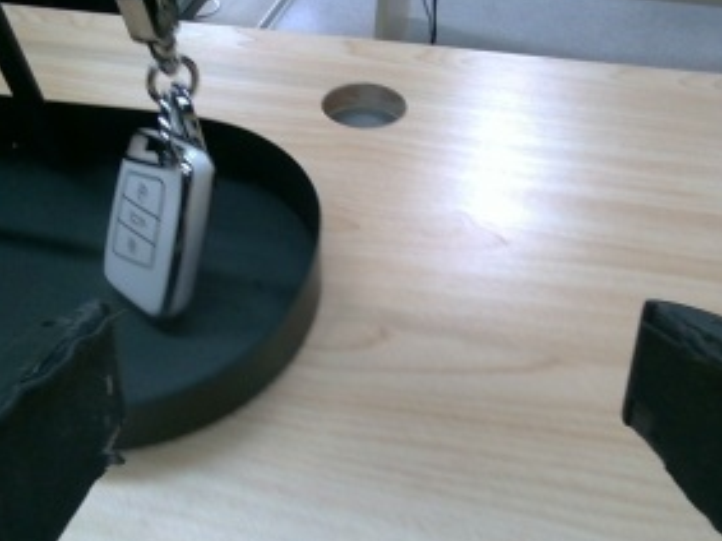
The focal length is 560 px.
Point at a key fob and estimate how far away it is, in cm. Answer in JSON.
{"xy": [169, 172], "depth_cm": 19.5}
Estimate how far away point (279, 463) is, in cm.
18.1
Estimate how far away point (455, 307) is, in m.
0.225
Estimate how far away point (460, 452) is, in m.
0.184
